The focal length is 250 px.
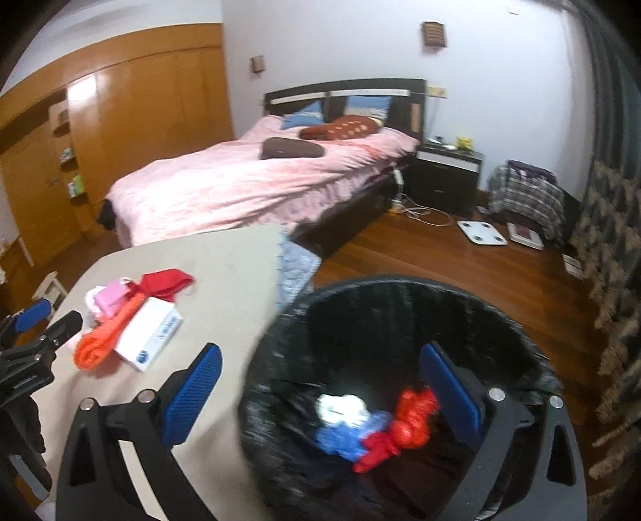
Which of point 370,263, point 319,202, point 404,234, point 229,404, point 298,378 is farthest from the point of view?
point 404,234

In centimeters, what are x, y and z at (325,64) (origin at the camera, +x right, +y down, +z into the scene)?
(5.3, -213.8, 184.6)

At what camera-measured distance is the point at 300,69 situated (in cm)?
202.8

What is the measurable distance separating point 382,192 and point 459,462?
5.074 ft

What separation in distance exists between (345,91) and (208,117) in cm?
214.2

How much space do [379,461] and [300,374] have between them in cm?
17.9

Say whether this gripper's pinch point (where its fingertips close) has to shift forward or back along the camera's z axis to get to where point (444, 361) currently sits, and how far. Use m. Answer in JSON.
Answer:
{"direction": "back", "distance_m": 0.043}

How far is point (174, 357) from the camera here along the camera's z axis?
0.262 meters

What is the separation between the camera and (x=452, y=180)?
1505 millimetres

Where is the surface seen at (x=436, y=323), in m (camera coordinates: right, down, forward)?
(0.171, 0.074, 0.328)

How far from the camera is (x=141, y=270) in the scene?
425 millimetres

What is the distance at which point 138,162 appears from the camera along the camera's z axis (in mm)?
2253

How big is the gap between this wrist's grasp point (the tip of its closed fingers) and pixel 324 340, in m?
0.190

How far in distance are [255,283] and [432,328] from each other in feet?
0.902

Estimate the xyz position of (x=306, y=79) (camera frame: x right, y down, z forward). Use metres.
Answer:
(-0.158, -2.114, 2.081)

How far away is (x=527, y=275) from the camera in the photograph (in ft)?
3.422

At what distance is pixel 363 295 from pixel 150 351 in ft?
0.981

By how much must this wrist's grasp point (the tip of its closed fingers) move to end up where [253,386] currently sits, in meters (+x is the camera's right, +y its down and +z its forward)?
(-0.059, 0.061, 0.062)

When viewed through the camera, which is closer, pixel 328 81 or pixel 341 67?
pixel 341 67

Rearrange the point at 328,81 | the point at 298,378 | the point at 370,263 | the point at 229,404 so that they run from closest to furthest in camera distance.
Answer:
1. the point at 229,404
2. the point at 298,378
3. the point at 370,263
4. the point at 328,81

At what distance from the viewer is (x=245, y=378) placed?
8.01 inches

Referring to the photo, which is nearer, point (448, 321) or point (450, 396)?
point (450, 396)

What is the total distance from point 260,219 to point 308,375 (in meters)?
0.700

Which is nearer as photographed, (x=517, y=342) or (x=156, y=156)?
(x=517, y=342)

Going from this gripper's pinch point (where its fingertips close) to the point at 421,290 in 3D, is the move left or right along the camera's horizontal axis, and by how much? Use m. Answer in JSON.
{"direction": "right", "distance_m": 0.142}

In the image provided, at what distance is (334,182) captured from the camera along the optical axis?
3.734 ft

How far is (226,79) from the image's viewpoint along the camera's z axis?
8.742 ft
